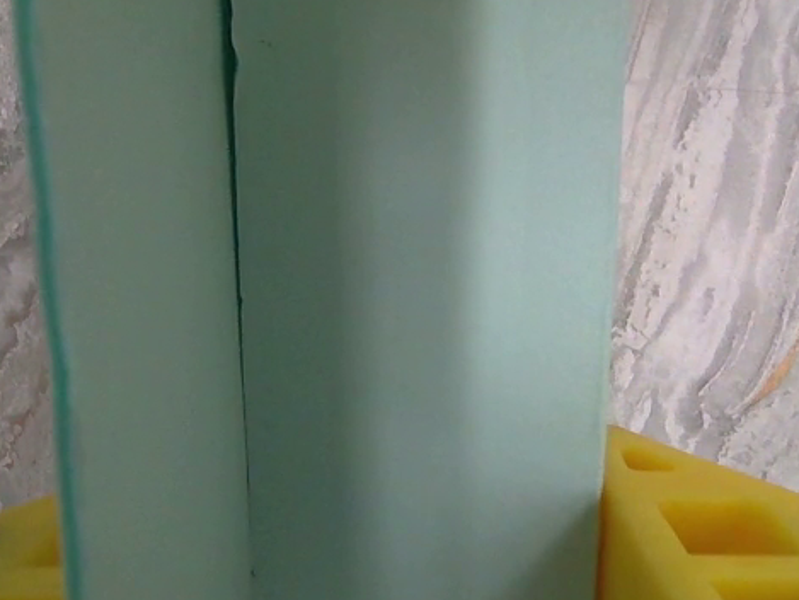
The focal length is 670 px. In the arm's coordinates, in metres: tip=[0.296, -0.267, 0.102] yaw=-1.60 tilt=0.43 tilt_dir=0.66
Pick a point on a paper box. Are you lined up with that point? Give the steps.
Paper box: at (411, 152)
Spot straight below the gripper: (411, 472)
Offset right in the image ≈ 0.008 m
Offset up in the image ≈ 0.044 m
Image right, in the arm's axes = (cos(yaw), sin(yaw)) = (cos(-1.60), sin(-1.60)) = (-0.029, -1.000)
Image up, in the arm's axes = (-sin(yaw), cos(yaw)) = (1.000, -0.029)
Move = offset right * image right + offset up * image up = 0.008 * (-0.029, -1.000) + 0.044 * (1.000, -0.029) = (0.044, -0.009) m
Target = tip + move = (0.296, -0.267) + (0.044, -0.009) = (0.340, -0.276) m
Distance to move = sqrt(0.044^2 + (-0.009)^2) = 0.045 m
Lined up (within 0.02 m)? 0.045 >= 0.02, so no
